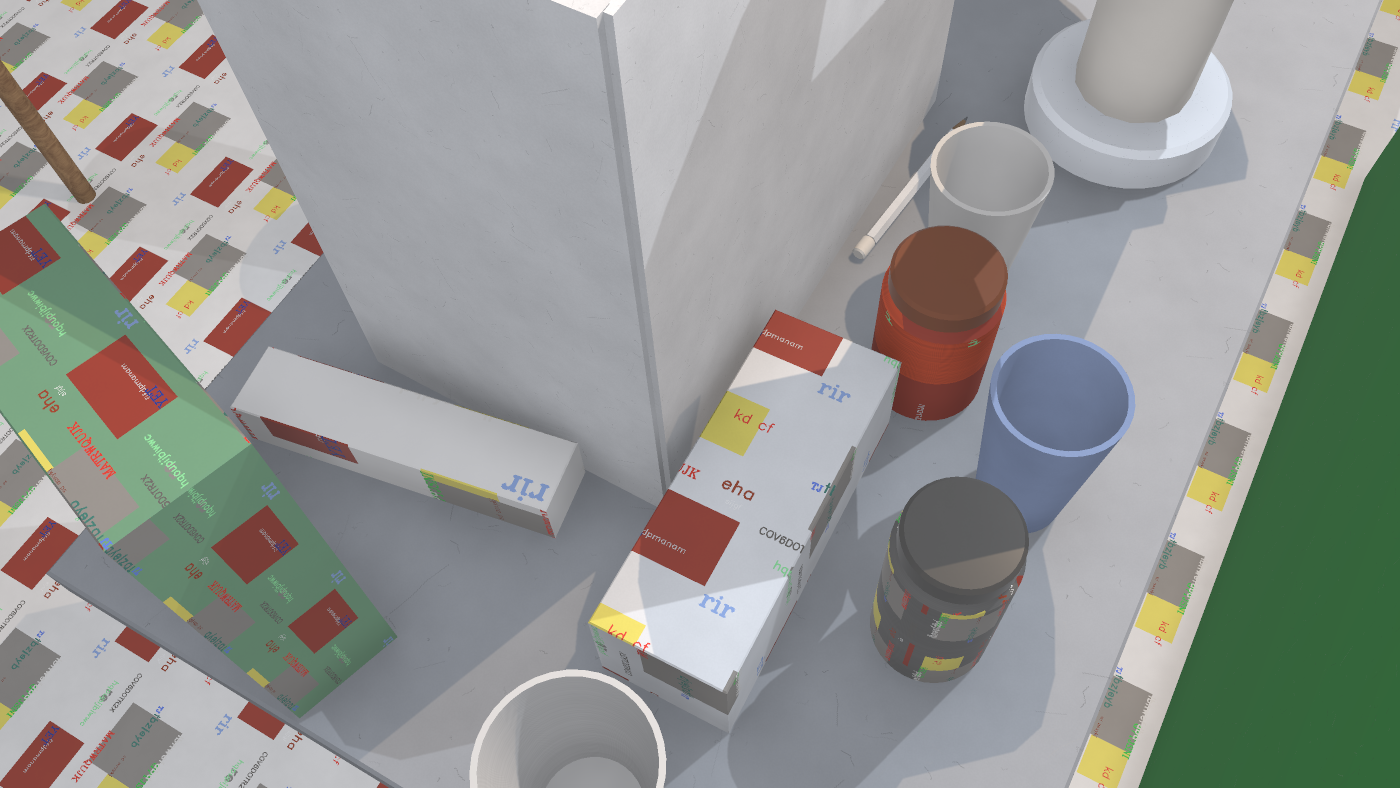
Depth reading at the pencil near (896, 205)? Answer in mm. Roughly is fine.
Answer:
roughly 757 millimetres
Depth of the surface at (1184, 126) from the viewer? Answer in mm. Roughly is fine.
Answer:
roughly 747 millimetres
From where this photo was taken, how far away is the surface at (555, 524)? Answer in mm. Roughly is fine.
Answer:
roughly 654 millimetres
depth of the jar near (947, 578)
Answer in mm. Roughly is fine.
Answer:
roughly 512 millimetres
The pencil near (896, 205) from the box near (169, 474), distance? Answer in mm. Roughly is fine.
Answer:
roughly 469 millimetres
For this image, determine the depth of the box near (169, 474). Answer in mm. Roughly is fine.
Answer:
roughly 442 millimetres
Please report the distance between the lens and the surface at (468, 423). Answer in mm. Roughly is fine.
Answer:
roughly 658 millimetres
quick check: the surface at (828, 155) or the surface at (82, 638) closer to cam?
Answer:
the surface at (828, 155)
